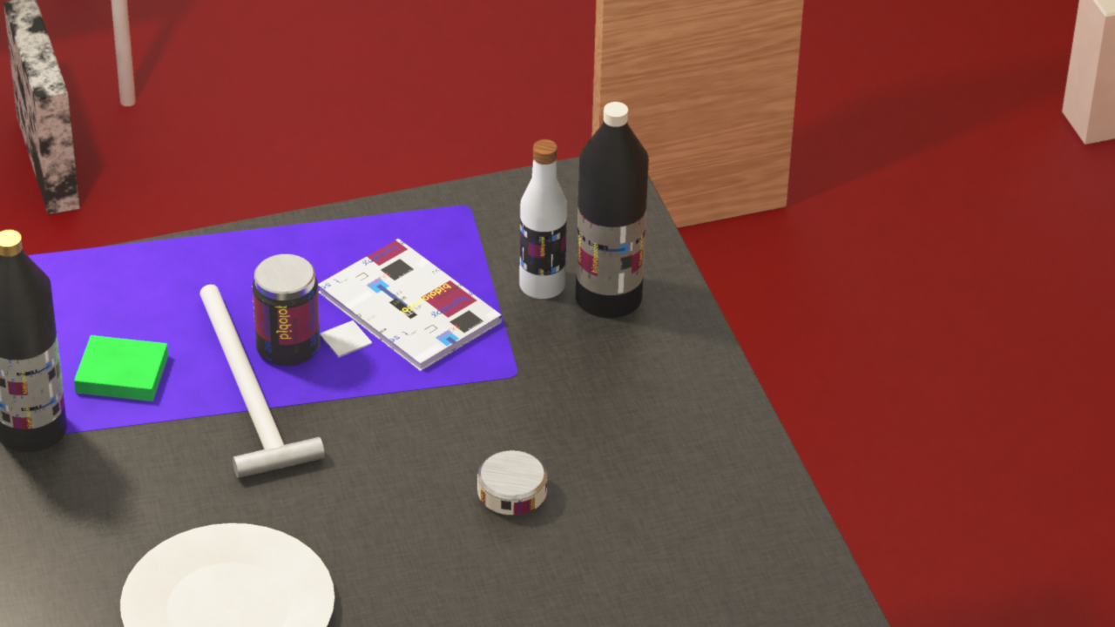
[request] What distance separates the tile at pixel (x=345, y=339) from the camera, in metres?
[reply] 4.19 metres.
[request] Give the depth of the book at pixel (x=409, y=304) relative to the camera. Use metres.
[reply] 4.23 metres.
[request] How far back from the lens is the bottle at pixel (x=28, y=353), in metres?
[reply] 3.92 metres.
[request] Is point (x=704, y=287) less than 2 metres out from the lens? Return a boolean.
[reply] False
[request] Depth of the jar at pixel (x=286, y=310) from the viewer, in metres?
[reply] 4.08 metres.
[request] what is distance of point (x=219, y=418) to the camera
Use metres.
[reply] 4.08 metres.
[request] Need to know the nearer one: point (x=695, y=257) or point (x=300, y=573).
[reply] Point (x=300, y=573).
[request] Quick one: depth of point (x=151, y=555), in metres?
[reply] 3.88 metres.
